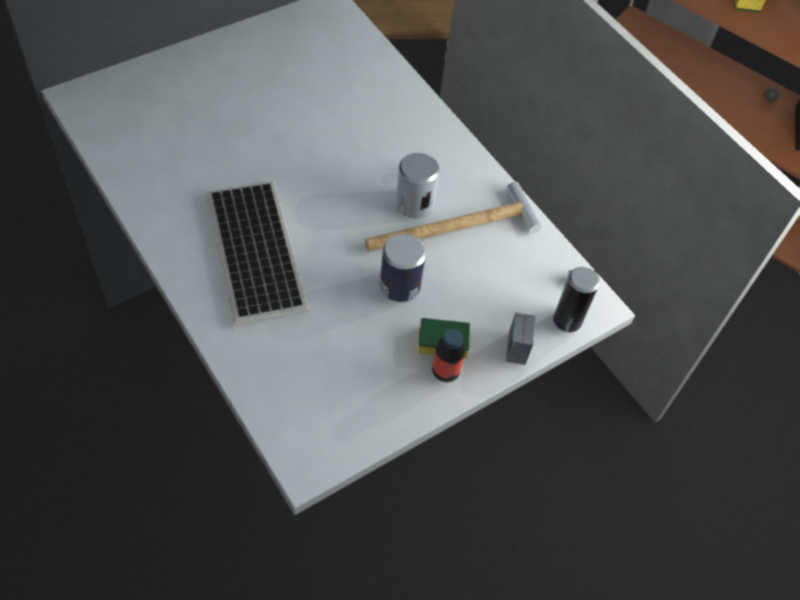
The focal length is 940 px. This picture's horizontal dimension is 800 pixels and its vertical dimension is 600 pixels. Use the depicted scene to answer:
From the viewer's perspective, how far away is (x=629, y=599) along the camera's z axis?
2.204 m

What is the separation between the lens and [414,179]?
1.685 m

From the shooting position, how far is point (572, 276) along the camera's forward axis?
1.561 meters

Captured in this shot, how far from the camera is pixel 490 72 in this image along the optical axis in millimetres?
2427

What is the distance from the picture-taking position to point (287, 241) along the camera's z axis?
5.599 ft

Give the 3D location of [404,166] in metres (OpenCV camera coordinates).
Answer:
(0.008, -0.242, 1.701)

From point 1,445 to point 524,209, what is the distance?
142.4 centimetres

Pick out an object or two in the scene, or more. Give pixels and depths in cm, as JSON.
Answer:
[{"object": "box", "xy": [520, 338], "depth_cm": 156.4}]

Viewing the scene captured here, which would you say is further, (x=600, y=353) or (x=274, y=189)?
(x=600, y=353)

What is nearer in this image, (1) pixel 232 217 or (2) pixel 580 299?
(2) pixel 580 299

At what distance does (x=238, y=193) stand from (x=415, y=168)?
0.338 meters

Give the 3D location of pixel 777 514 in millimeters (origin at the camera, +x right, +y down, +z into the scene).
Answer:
(947, 538, 2351)

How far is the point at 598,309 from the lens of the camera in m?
1.691

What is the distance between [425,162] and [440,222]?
0.379 ft

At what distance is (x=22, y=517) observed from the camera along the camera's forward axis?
86.83 inches

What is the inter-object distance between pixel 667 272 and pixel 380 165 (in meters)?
0.749

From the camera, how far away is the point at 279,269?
5.470 ft

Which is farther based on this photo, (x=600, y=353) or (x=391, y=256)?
(x=600, y=353)
